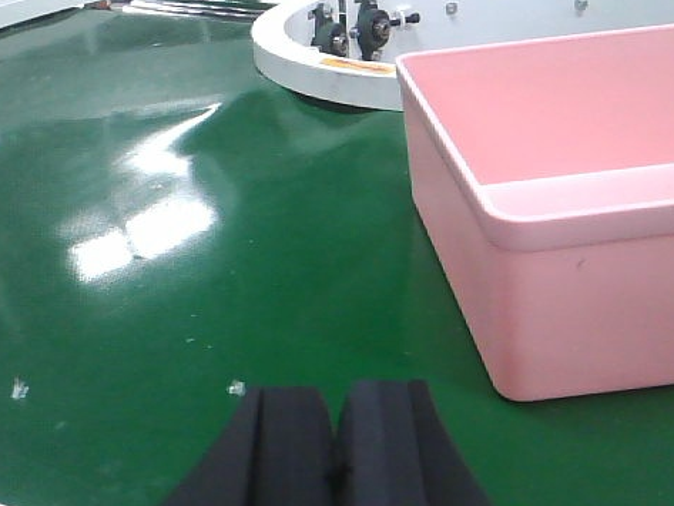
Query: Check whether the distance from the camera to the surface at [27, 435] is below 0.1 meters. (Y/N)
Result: N.
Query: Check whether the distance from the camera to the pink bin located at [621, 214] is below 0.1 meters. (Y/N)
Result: N.
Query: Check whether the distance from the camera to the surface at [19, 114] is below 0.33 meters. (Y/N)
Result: N.
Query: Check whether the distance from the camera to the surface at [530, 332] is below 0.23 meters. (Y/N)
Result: N.
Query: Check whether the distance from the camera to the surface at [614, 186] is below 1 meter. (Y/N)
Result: Y.
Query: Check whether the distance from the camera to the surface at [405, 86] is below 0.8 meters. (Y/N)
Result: Y.
